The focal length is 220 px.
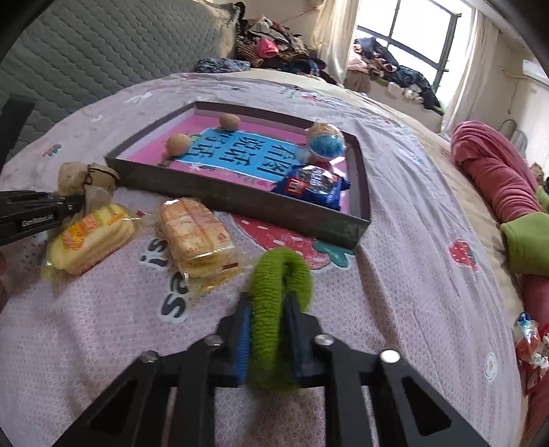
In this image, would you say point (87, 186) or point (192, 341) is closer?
point (192, 341)

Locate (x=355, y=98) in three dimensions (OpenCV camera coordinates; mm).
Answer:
(438, -684, 977)

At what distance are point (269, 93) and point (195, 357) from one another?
2.058ft

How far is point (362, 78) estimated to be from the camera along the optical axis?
1949mm

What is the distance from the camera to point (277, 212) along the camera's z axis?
0.189m

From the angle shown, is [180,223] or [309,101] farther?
[309,101]

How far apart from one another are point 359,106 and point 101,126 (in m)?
0.813

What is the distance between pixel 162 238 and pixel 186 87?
56.9 cm

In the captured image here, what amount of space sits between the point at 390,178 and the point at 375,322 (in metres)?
0.251

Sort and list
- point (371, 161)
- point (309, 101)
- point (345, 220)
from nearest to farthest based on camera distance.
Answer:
point (345, 220) < point (371, 161) < point (309, 101)

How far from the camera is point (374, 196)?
0.257m

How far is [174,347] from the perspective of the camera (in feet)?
0.330

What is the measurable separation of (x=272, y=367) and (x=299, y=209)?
4.98 inches

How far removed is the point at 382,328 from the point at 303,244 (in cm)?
9.6

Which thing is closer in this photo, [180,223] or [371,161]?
[180,223]

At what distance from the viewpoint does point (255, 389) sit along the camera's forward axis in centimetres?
9.0

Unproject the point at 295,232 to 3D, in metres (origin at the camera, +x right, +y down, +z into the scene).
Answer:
(0.019, 0.008, 0.195)

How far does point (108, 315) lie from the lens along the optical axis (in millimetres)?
103

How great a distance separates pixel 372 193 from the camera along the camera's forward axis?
0.262 m

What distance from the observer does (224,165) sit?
0.812 feet

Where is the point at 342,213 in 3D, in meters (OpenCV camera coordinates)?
(0.056, -0.008, 0.175)

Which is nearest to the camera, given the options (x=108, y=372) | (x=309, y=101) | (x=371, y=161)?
(x=108, y=372)

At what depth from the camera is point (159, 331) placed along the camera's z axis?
10.6 cm
